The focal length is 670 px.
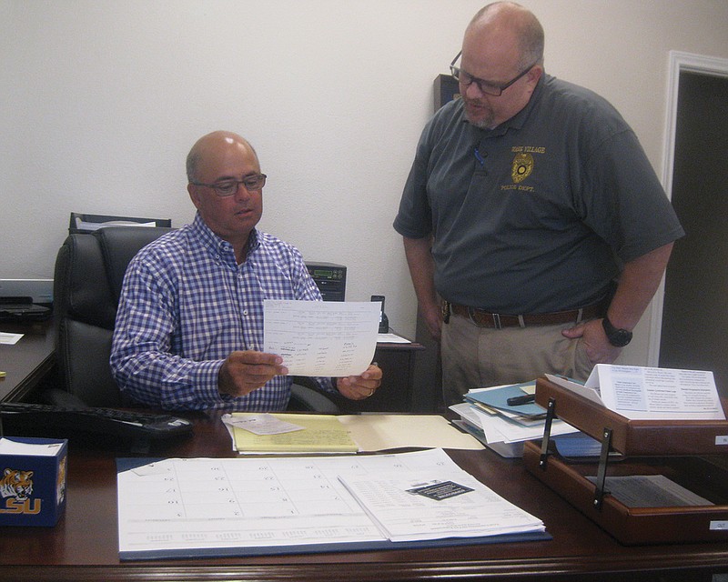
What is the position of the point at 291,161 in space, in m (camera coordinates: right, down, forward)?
(-0.29, -0.53, 2.70)

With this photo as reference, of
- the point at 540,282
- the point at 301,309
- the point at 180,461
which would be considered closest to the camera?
the point at 180,461

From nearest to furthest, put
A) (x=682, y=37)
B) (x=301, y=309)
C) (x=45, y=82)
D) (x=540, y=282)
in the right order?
(x=301, y=309) → (x=540, y=282) → (x=45, y=82) → (x=682, y=37)

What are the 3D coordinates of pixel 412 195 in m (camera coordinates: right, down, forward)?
(0.16, -0.31, 2.15)

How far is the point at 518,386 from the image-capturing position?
54.2 inches

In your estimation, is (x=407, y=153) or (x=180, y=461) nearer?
(x=180, y=461)

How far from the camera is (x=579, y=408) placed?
981mm

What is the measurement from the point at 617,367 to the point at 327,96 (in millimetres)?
2036

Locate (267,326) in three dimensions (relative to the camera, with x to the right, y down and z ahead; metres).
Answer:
(-0.18, 0.06, 1.23)

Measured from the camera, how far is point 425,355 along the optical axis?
9.36 feet

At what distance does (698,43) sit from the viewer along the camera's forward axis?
3.10 meters

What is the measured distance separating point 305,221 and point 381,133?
49 cm

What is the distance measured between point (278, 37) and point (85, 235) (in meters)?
1.25

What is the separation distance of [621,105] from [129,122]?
6.95 ft

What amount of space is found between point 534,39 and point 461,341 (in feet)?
2.82

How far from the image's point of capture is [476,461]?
1152 millimetres

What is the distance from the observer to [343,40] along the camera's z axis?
269cm

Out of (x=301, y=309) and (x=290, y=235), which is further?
(x=290, y=235)

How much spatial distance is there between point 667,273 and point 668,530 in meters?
3.64

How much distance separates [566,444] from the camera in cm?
119

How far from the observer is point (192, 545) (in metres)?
0.77

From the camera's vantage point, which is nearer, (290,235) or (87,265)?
(87,265)

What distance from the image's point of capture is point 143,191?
257cm
